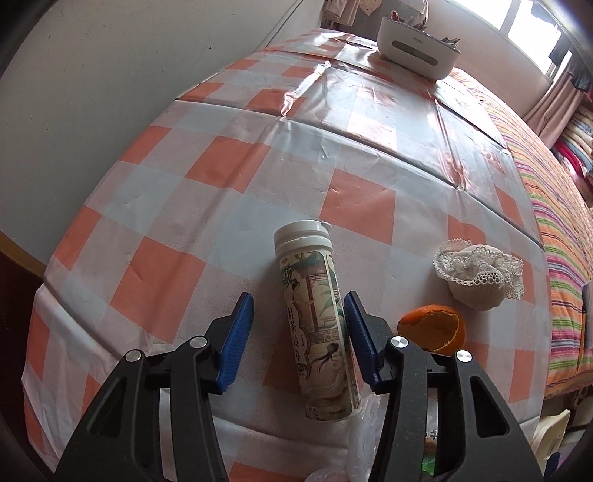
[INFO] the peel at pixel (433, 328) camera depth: 10.6cm
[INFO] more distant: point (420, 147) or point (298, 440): point (420, 147)
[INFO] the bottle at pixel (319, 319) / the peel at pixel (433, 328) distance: 6.9cm
